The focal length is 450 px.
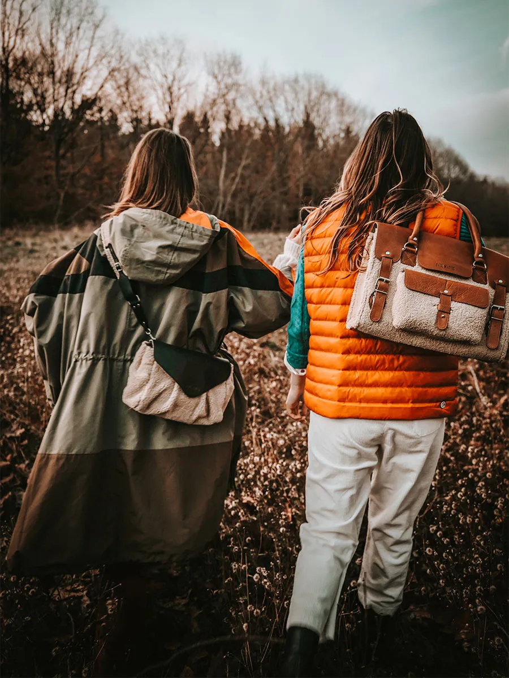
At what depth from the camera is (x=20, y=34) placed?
12.6 meters

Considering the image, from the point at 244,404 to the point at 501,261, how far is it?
1.42 meters

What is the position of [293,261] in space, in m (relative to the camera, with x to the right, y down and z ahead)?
(0.20, -0.40, 2.28)

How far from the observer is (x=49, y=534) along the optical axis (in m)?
1.97

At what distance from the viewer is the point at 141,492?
6.96ft

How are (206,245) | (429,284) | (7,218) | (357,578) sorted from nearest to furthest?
(429,284) → (206,245) → (357,578) → (7,218)

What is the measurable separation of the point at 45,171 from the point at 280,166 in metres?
13.4

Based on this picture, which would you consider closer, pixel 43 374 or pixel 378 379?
pixel 378 379

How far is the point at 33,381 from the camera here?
494cm

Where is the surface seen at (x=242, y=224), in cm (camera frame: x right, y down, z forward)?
(-70, -660, 2583)

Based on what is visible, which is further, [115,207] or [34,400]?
[34,400]

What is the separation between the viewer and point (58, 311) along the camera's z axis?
214cm

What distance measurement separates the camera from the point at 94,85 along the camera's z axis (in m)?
16.9

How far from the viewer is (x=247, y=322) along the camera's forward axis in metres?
2.20

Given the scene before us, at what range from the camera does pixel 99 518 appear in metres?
2.08

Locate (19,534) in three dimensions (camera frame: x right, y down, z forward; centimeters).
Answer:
(-102, 85, 195)

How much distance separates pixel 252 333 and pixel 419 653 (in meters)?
1.85

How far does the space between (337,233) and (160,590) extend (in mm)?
2397

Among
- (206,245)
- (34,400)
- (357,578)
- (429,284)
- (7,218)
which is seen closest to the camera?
(429,284)

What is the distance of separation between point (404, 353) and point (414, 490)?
60cm

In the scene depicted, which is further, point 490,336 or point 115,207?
point 115,207

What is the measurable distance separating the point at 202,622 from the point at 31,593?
1.00 m

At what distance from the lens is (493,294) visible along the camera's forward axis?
1.73 metres
